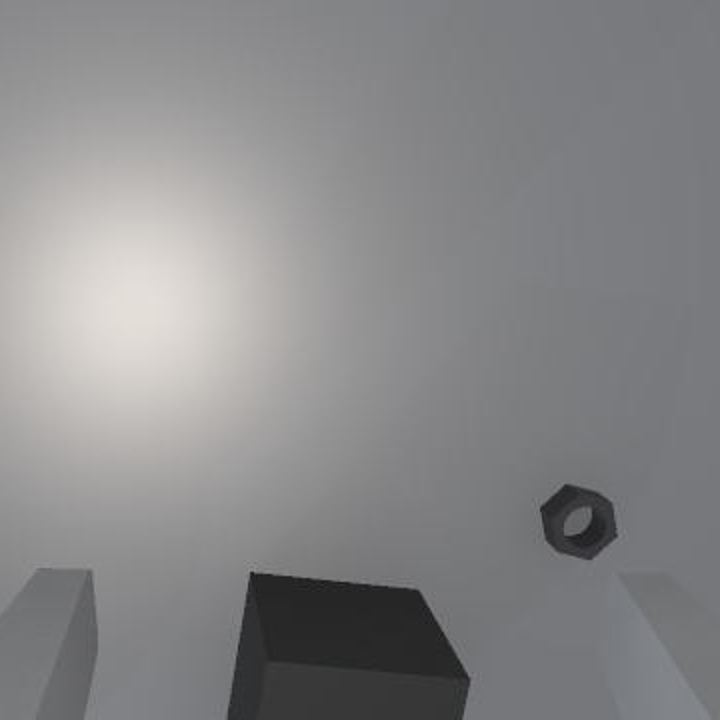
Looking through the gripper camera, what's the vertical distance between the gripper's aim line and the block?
3 millimeters down
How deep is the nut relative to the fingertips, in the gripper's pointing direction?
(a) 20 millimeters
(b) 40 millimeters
(a) 20 millimeters
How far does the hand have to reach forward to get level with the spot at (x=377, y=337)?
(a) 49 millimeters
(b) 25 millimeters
(b) 25 millimeters
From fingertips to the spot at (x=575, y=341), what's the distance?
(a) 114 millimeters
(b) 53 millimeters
(b) 53 millimeters
